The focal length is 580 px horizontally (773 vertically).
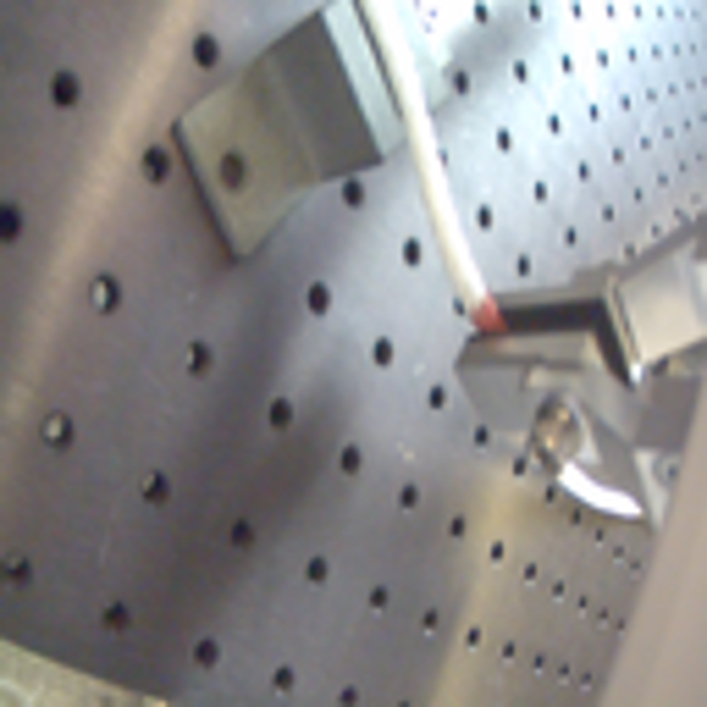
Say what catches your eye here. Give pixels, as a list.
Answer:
- cable [428,168]

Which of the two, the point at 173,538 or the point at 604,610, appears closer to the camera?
the point at 173,538

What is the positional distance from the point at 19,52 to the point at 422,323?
118 mm

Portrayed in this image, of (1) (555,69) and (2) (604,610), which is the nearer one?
(1) (555,69)

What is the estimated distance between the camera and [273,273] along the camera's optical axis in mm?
138

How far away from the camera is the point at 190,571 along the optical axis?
0.128 m

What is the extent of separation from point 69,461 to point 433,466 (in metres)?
0.105

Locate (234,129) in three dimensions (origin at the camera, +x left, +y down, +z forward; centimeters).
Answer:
(2.8, -3.9, 12.5)

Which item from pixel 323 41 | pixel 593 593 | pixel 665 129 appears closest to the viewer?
pixel 323 41

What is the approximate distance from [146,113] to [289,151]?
0.115 feet

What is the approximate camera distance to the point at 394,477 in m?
0.165

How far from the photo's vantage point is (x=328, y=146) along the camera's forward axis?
132 mm

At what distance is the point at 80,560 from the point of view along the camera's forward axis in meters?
0.112

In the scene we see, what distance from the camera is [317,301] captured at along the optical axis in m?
0.159

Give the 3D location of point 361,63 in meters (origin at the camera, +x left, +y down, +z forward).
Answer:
(-0.001, -0.047, 0.117)

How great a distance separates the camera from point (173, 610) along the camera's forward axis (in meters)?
0.125

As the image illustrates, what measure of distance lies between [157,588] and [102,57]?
0.089 metres

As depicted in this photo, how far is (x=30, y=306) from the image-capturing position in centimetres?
10.3
